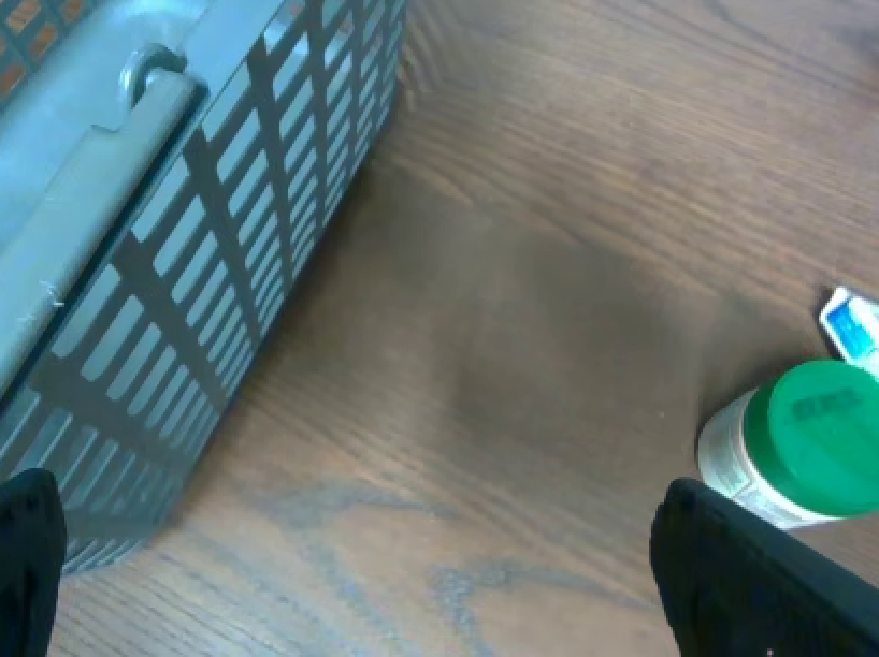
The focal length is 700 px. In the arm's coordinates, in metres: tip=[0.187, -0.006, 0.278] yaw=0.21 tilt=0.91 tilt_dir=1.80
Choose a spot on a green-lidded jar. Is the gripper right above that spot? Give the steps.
Green-lidded jar: pixel (811, 449)
Going straight down, the gripper lands at: (364, 587)
Offset right in the image ≈ 0.192 m
Offset up in the image ≈ 0.053 m
Image right, in the arm's axes = (cos(yaw), sin(yaw)) = (cos(0.21), sin(0.21)) = (0.978, 0.208)
Image up, in the arm's axes = (-sin(yaw), cos(yaw)) = (-0.208, 0.978)
Move = offset right · image right + offset up · image up = 0.192 · (0.978, 0.208) + 0.053 · (-0.208, 0.978) = (0.177, 0.092) m
New position = tip + move = (0.187, -0.006) + (0.177, 0.092) = (0.364, 0.086) m
Distance to move = √(0.177² + 0.092²) = 0.199 m
Lined up (within 0.02 m)? 0.199 ≥ 0.02, so no
